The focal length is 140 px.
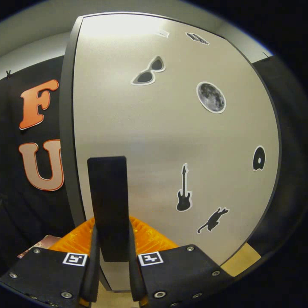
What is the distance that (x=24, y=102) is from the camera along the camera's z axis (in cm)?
46.9

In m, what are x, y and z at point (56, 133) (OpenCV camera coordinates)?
(-0.434, -0.115, 0.525)

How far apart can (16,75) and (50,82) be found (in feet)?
1.285

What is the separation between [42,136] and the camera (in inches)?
20.23

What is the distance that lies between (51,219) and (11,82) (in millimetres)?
1052

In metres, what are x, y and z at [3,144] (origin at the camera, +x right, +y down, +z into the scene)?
(-0.842, -0.079, 0.453)

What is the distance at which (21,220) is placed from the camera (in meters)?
0.437

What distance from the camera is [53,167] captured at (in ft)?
1.724

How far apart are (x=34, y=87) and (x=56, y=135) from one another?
1.275ft

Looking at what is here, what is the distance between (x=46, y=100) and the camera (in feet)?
1.633

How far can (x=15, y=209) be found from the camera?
44.7cm

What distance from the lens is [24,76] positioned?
0.453 meters

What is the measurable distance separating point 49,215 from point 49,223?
5.4 centimetres

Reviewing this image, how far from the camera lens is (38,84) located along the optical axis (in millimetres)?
485

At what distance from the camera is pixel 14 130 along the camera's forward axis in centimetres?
47.4

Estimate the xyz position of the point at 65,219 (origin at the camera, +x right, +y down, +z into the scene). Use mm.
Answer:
(-416, 382, 526)

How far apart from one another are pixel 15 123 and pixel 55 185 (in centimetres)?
48.3

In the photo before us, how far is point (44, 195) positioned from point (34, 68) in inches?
36.16
